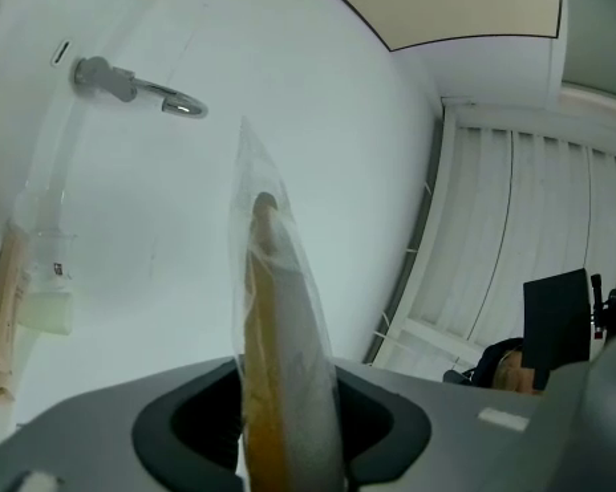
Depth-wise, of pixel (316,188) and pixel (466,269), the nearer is pixel (316,188).
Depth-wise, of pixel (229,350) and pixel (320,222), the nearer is pixel (229,350).
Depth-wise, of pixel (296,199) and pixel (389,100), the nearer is pixel (296,199).
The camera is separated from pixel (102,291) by 0.296 m.
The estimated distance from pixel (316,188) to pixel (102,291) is 0.681 m.
